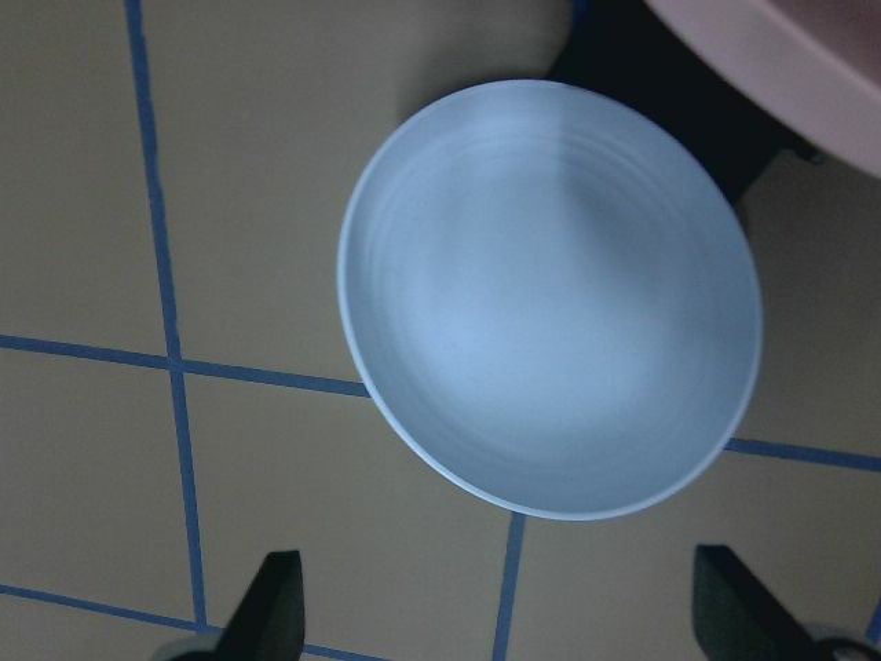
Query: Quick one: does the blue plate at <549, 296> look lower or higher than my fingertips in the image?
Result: In the image, the blue plate at <549, 296> appears higher than the fingertips.
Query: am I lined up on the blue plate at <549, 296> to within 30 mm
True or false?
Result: false
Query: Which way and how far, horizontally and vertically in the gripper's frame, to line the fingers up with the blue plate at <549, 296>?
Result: It's 0.044 m right and 0.055 m up in the gripper's frame.
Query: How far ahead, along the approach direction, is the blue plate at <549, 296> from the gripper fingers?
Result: 0.198 m ahead.
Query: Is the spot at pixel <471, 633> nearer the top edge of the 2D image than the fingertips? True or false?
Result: False.
